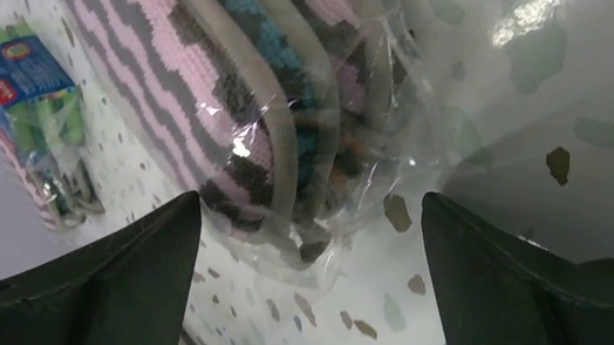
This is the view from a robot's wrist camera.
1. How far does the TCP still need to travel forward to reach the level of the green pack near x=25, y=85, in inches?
Around 8.3 in.
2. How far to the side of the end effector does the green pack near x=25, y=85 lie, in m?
0.248 m to the left.
